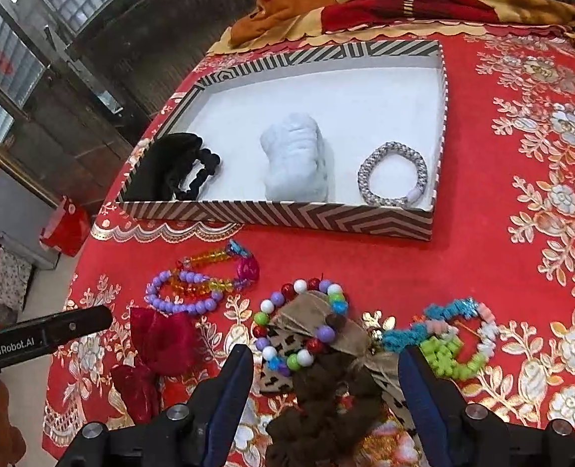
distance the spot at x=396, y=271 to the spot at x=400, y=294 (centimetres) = 1.6
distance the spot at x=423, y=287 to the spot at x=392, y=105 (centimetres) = 18.2
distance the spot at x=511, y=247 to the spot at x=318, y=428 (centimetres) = 16.4
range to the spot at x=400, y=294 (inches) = 7.0
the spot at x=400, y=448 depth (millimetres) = 131
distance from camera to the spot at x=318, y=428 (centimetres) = 13.7
